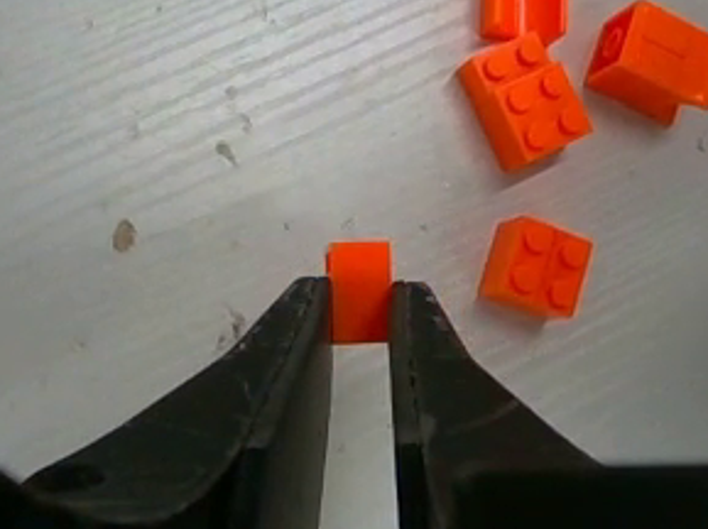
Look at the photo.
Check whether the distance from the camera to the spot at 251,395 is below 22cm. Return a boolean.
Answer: True
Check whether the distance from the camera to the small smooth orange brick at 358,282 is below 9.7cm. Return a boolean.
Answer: False
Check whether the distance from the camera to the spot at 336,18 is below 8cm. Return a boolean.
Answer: False
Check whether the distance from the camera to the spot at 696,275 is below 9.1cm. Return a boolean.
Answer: False
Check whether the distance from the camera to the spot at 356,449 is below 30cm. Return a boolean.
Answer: True
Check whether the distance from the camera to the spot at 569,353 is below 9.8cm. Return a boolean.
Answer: False
